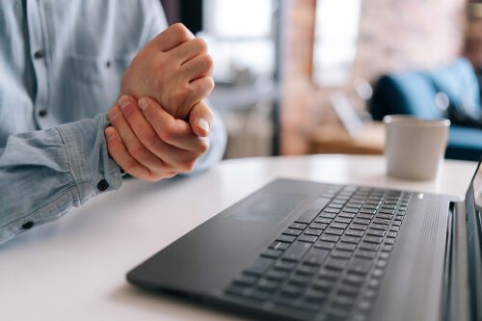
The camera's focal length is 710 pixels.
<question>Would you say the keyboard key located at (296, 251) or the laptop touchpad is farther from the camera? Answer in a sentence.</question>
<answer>The farther one is the laptop touchpad.</answer>
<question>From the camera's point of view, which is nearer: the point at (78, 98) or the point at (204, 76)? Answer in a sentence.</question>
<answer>The point at (204, 76) is nearer.</answer>
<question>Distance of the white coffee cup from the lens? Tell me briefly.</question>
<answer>Approximately 37.9 inches.</answer>
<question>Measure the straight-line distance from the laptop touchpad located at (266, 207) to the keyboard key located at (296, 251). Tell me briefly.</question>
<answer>Estimated: 5.7 inches.</answer>
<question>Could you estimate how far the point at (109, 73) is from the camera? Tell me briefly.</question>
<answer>39.7 inches from the camera.</answer>
